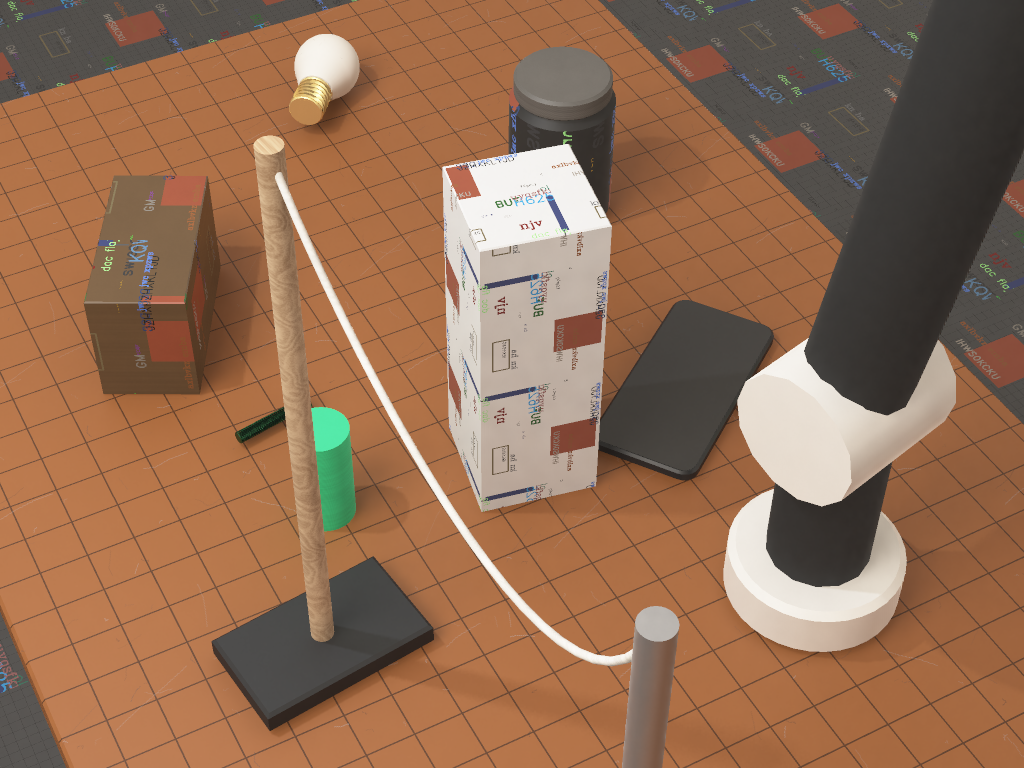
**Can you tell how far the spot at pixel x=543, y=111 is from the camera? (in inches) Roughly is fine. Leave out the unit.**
46

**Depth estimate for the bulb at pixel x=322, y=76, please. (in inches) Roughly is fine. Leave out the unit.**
52

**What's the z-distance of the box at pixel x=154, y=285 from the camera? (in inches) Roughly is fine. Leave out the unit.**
43

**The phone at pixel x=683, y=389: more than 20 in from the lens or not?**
yes

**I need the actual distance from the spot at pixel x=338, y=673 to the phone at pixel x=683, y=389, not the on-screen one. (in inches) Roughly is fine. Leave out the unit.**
12

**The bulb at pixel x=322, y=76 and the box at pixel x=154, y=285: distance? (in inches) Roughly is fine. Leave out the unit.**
11

